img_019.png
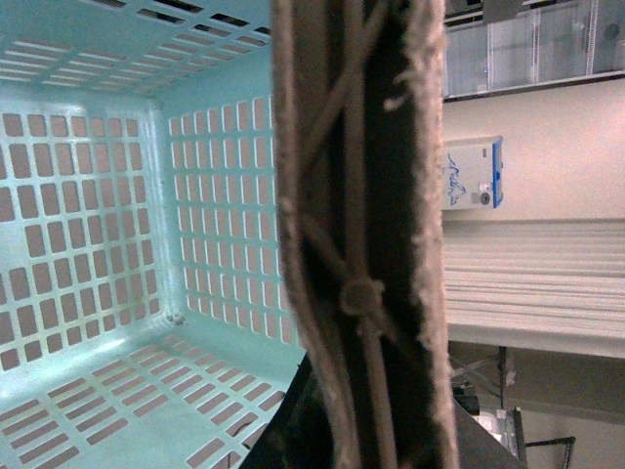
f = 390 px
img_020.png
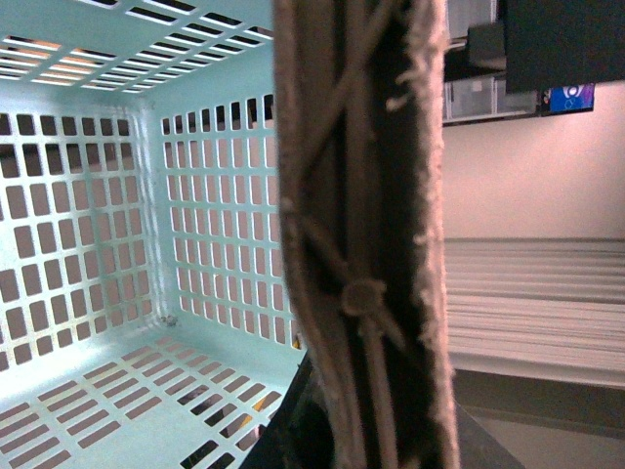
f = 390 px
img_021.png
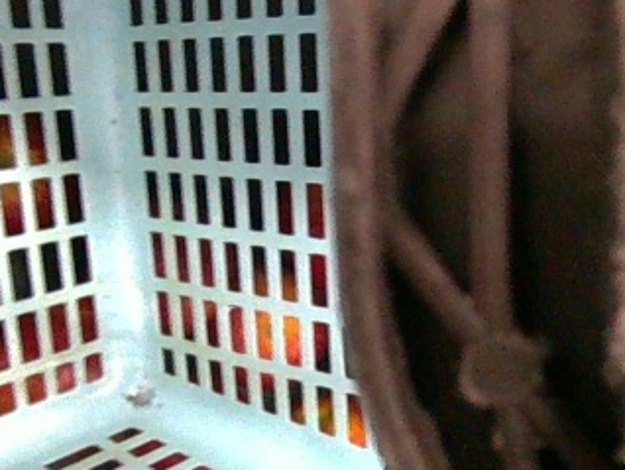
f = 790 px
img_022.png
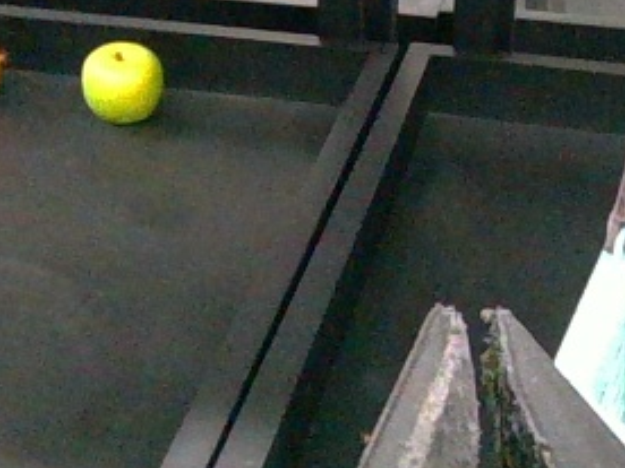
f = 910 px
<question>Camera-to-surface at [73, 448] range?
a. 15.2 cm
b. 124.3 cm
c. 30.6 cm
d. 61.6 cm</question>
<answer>d</answer>
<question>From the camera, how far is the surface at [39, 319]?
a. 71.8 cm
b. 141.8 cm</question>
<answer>a</answer>
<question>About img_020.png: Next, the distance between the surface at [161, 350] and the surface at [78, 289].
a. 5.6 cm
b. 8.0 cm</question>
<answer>b</answer>
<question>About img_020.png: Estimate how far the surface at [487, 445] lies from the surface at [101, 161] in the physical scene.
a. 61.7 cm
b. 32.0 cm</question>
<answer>b</answer>
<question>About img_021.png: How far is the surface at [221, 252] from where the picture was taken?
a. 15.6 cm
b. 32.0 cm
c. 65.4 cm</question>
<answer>b</answer>
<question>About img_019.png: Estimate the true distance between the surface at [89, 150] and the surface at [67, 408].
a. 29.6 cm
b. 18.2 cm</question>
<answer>b</answer>
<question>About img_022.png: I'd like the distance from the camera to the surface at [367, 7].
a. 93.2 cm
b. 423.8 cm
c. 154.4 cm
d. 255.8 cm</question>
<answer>a</answer>
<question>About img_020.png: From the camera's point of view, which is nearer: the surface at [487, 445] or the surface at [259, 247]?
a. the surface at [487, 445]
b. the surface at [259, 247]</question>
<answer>a</answer>
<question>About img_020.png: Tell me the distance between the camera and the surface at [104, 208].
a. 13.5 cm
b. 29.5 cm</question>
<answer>b</answer>
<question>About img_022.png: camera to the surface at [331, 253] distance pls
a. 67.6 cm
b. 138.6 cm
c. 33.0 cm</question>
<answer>a</answer>
